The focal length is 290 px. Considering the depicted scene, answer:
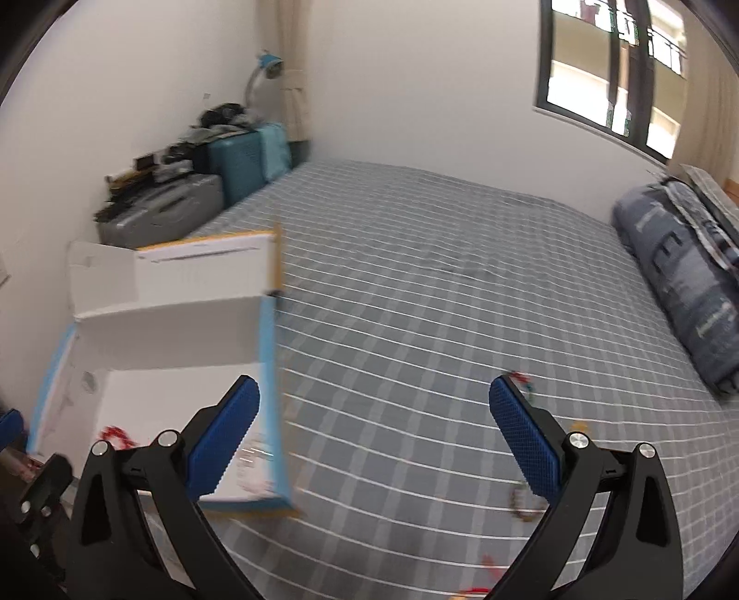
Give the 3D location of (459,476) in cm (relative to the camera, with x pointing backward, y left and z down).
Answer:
(-27.6, -9.5, 20.4)

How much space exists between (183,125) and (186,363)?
102.0 centimetres

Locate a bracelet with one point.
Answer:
(524, 501)

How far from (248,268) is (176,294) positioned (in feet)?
0.565

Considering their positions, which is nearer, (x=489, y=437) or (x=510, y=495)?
(x=510, y=495)

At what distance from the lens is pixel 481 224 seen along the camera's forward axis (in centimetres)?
86.4

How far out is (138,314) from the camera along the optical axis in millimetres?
281

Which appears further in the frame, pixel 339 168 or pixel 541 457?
pixel 339 168

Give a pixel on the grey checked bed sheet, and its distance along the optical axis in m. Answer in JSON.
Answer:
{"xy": [439, 286], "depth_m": 0.588}

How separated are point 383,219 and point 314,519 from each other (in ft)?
2.542

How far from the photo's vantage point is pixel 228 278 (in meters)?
0.513

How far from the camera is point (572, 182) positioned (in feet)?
2.969

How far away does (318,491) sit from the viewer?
0.835ft

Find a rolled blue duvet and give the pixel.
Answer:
(684, 277)

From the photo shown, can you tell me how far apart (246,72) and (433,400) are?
4.930ft

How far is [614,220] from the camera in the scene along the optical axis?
0.889m

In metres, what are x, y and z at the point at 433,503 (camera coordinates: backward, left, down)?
(-0.250, -0.060, 0.223)

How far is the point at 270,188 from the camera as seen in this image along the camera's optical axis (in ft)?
3.173

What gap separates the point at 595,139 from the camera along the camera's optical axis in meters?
0.754
